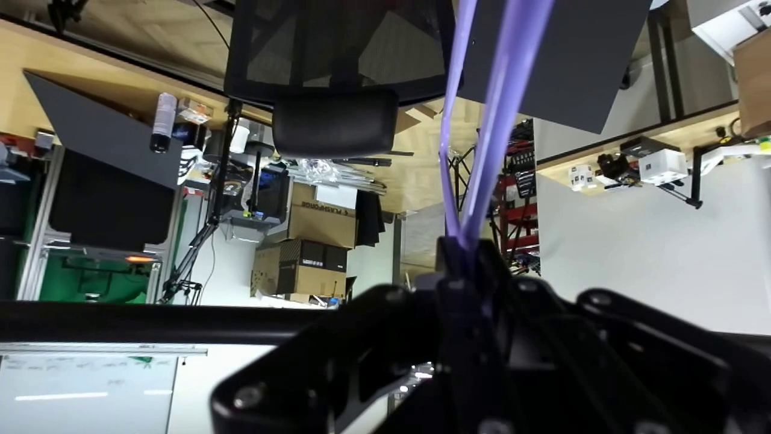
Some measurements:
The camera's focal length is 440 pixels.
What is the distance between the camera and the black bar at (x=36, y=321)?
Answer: 22.3 cm.
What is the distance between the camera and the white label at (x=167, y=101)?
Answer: 132.9 cm.
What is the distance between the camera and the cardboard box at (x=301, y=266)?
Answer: 365.5 cm.
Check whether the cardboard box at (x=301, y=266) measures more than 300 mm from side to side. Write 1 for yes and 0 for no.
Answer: 1
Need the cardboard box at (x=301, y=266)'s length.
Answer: 88.7 cm.
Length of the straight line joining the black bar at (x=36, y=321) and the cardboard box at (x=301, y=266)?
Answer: 349.0 cm.
